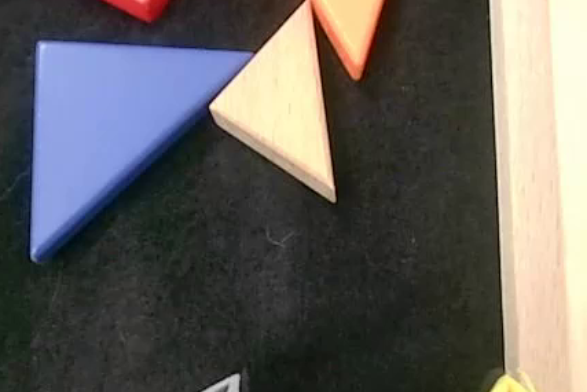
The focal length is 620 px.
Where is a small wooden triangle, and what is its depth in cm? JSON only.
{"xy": [288, 110], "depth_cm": 13.7}
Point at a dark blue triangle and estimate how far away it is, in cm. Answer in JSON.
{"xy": [109, 117], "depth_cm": 13.3}
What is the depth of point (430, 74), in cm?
14.2
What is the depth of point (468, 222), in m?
0.138
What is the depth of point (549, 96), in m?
0.139
